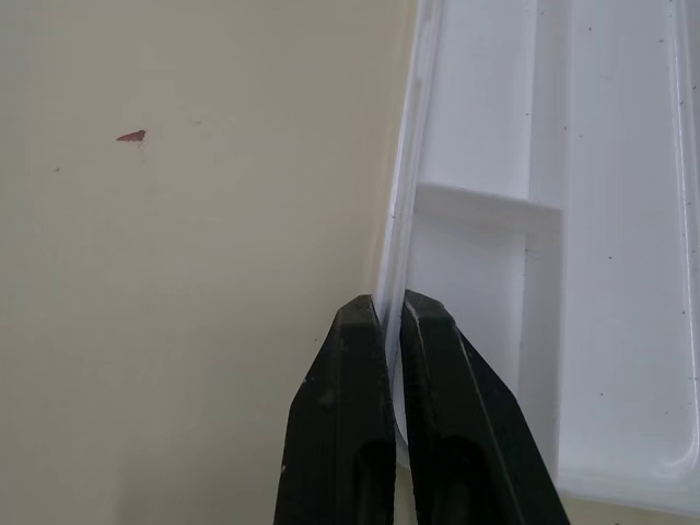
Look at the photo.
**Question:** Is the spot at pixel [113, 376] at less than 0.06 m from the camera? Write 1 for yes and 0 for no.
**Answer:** 0

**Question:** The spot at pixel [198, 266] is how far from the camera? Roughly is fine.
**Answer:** 0.10 m, roughly.

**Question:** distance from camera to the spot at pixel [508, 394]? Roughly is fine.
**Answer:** About 0.07 m.

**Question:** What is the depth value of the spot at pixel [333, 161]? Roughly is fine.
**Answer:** Its depth is about 0.11 m.

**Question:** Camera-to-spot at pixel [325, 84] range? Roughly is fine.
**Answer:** Depth: 0.12 m.

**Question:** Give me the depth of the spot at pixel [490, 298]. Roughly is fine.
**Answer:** Looks like 0.11 m.

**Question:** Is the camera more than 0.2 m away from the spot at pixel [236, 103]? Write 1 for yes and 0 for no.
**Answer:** 0

